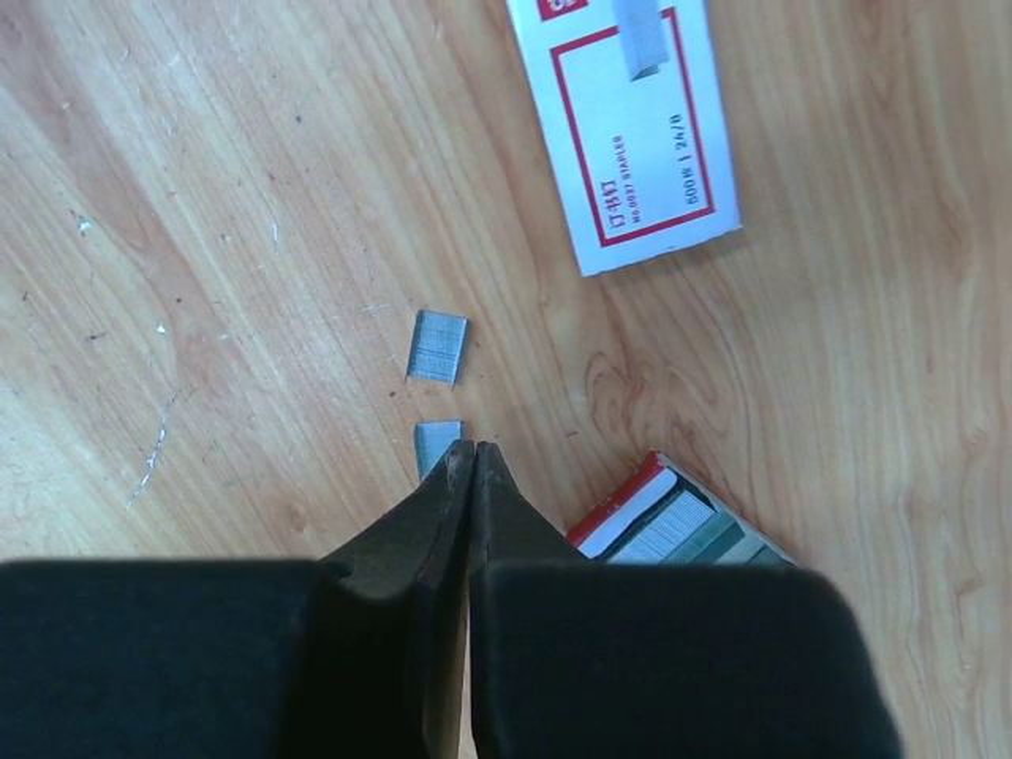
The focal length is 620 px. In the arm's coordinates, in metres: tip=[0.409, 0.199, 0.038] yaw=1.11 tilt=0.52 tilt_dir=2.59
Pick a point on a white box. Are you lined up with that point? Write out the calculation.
White box: pixel (623, 143)
Spot straight below the gripper: (474, 420)
Gap right in the picture ≈ 0.033 m
Gap up in the picture ≈ 0.072 m
Picture right, in the arm's axes = (cos(yaw), sin(yaw)) = (cos(1.11), sin(1.11)) = (0.445, 0.896)
Picture up, in the arm's axes = (-sin(yaw), cos(yaw)) = (-0.896, 0.445)
Move = gap right × picture right + gap up × picture up = 0.033 × (0.445, 0.896) + 0.072 × (-0.896, 0.445) = (-0.050, 0.062) m
New position = tip + move = (0.409, 0.199) + (-0.050, 0.062) = (0.359, 0.261) m
Distance to move = √((-0.050)² + 0.062²) = 0.080 m
Lined up (within 0.02 m)? 0.080 ≥ 0.02, so no
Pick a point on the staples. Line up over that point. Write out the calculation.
Staples: pixel (437, 345)
Spot straight below the gripper: (474, 420)
Gap right in the picture ≈ -0.009 m
Gap up in the picture ≈ 0.022 m
Picture right, in the arm's axes = (cos(yaw), sin(yaw)) = (cos(1.11), sin(1.11)) = (0.445, 0.896)
Picture up, in the arm's axes = (-sin(yaw), cos(yaw)) = (-0.896, 0.445)
Move = gap right × picture right + gap up × picture up = -0.009 × (0.445, 0.896) + 0.022 × (-0.896, 0.445) = (-0.024, 0.002) m
New position = tip + move = (0.409, 0.199) + (-0.024, 0.002) = (0.385, 0.201) m
Distance to move = √((-0.024)² + 0.002²) = 0.024 m
Already lined up (within 0.02 m)? 0.024 ≥ 0.02, so no
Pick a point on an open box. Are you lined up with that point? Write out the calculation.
Open box: pixel (680, 527)
Spot straight below the gripper: (474, 420)
Gap right in the picture ≈ 0.058 m
Gap up in the picture ≈ -0.029 m
Picture right, in the arm's axes = (cos(yaw), sin(yaw)) = (cos(1.11), sin(1.11)) = (0.445, 0.896)
Picture up, in the arm's axes = (-sin(yaw), cos(yaw)) = (-0.896, 0.445)
Move = gap right × picture right + gap up × picture up = 0.058 × (0.445, 0.896) + (-0.029) × (-0.896, 0.445) = (0.052, 0.039) m
New position = tip + move = (0.409, 0.199) + (0.052, 0.039) = (0.461, 0.238) m
Distance to move = √(0.052² + 0.039²) = 0.065 m
Lined up (within 0.02 m)? 0.065 ≥ 0.02, so no
